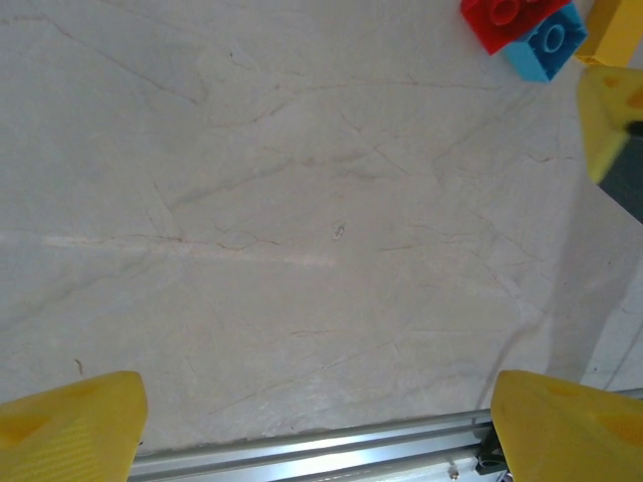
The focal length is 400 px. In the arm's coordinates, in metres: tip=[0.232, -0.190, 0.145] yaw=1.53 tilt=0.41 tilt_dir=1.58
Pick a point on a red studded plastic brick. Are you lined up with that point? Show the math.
Red studded plastic brick: pixel (498, 22)
Where the gripper would land: (214, 214)
Gap right in the image ≈ 0.149 m
Gap up in the image ≈ 0.088 m
Image right, in the arm's axes = (cos(yaw), sin(yaw)) = (cos(1.53), sin(1.53)) = (0.041, 0.999)
Image up, in the arm's axes = (-sin(yaw), cos(yaw)) = (-0.999, 0.041)
Move = gap right * image right + gap up * image up = 0.149 * (0.041, 0.999) + 0.088 * (-0.999, 0.041) = (-0.082, 0.152) m
Goal = tip + move = (0.232, -0.190) + (-0.082, 0.152) = (0.150, -0.038) m
Length of the move = sqrt((-0.082)^2 + 0.152^2) = 0.173 m
Lined up (within 0.02 m)? 0.173 >= 0.02, so no
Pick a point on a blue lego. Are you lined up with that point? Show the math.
Blue lego: pixel (539, 54)
Where the gripper would land: (214, 214)
Gap right in the image ≈ 0.175 m
Gap up in the image ≈ 0.073 m
Image right, in the arm's axes = (cos(yaw), sin(yaw)) = (cos(1.53), sin(1.53)) = (0.041, 0.999)
Image up, in the arm's axes = (-sin(yaw), cos(yaw)) = (-0.999, 0.041)
Move = gap right * image right + gap up * image up = 0.175 * (0.041, 0.999) + 0.073 * (-0.999, 0.041) = (-0.066, 0.178) m
Goal = tip + move = (0.232, -0.190) + (-0.066, 0.178) = (0.166, -0.012) m
Length of the move = sqrt((-0.066)^2 + 0.178^2) = 0.190 m
Lined up (within 0.02 m)? 0.190 >= 0.02, so no
